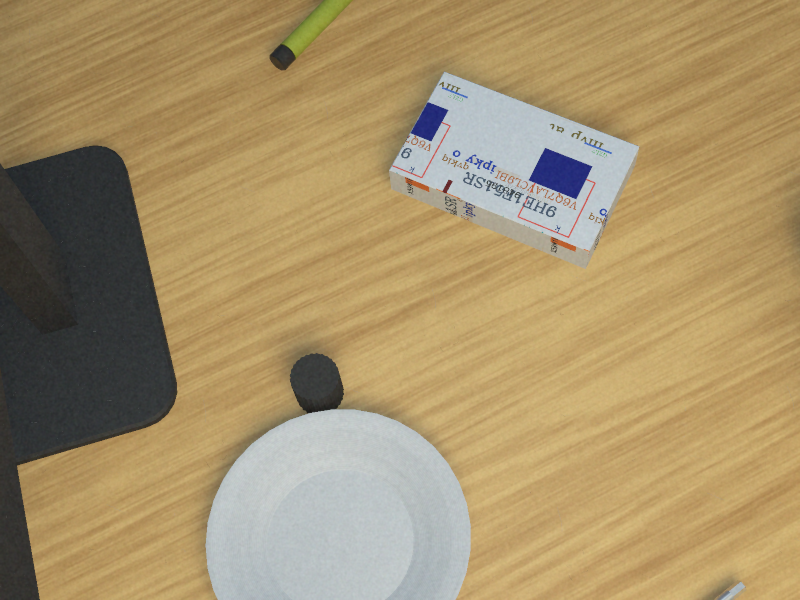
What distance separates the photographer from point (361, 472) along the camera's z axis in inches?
31.43

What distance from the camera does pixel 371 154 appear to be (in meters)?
0.90

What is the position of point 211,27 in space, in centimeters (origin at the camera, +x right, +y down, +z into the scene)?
(-14.3, -20.7, 94.7)

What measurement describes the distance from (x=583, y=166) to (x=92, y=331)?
0.35m

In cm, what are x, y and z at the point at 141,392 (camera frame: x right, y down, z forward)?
(-17.1, 6.1, 82.2)

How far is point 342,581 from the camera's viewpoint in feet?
2.53

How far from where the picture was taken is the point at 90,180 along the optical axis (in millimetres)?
888

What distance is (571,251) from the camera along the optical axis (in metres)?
0.84

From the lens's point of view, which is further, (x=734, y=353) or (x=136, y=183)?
(x=136, y=183)

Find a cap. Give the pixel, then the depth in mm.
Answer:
[316,383], 794 mm

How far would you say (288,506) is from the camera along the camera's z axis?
31.18 inches

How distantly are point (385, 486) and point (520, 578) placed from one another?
102 mm

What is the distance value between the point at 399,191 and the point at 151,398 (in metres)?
0.22

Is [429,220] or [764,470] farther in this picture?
[429,220]

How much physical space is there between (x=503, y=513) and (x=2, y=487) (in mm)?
306

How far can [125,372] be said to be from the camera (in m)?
0.83

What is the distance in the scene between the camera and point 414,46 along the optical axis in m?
0.93
